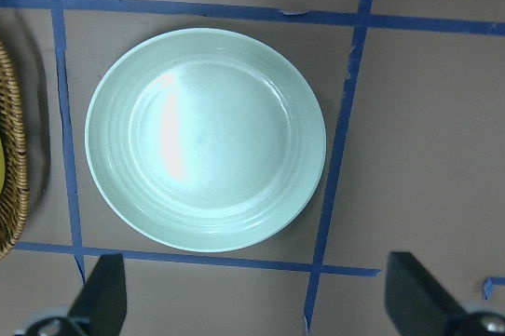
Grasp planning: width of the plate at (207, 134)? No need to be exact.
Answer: 196 millimetres
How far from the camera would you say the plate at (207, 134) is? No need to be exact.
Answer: 371 millimetres
